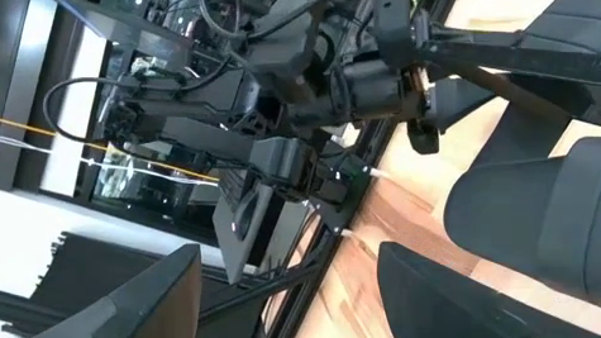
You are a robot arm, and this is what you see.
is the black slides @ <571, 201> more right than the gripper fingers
Yes.
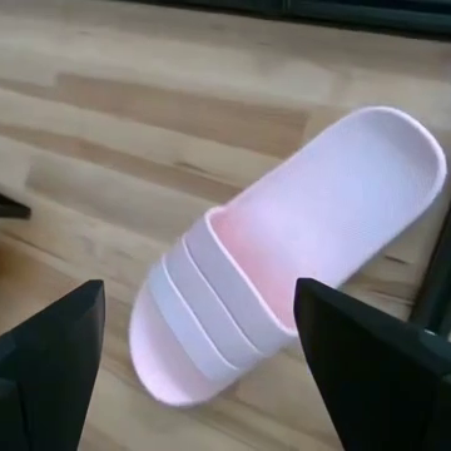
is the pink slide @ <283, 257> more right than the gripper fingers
Yes.
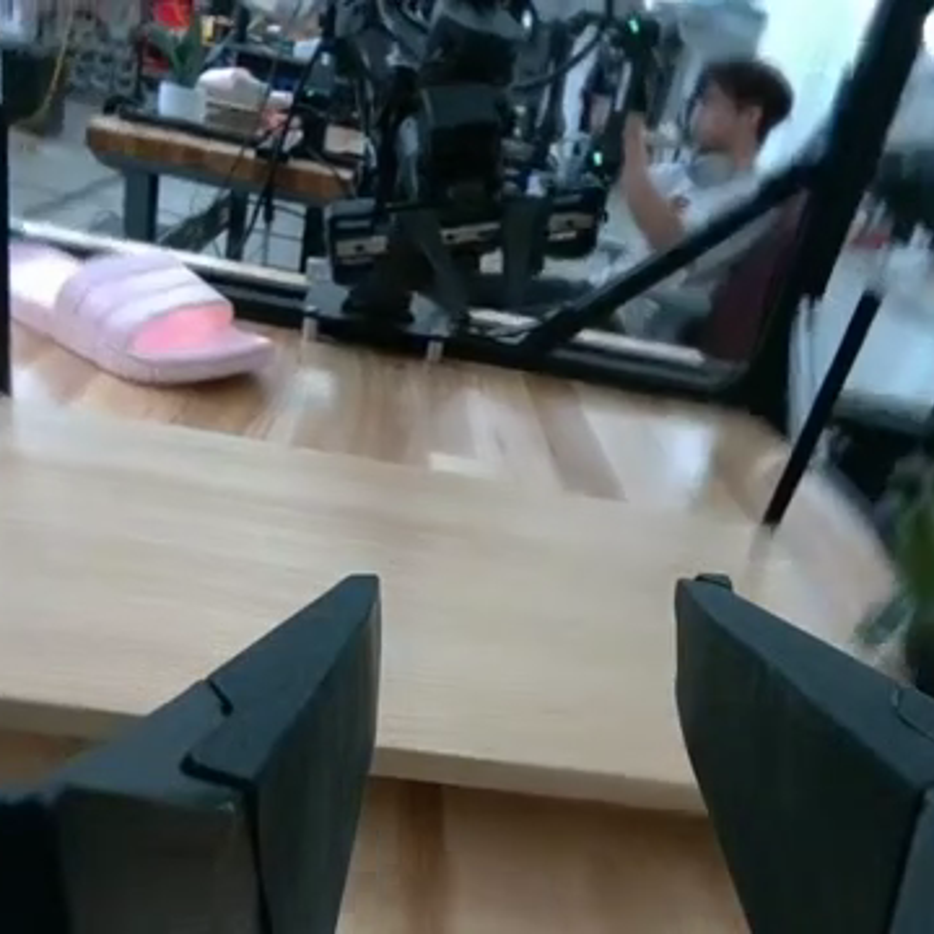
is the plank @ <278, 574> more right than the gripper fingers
No.
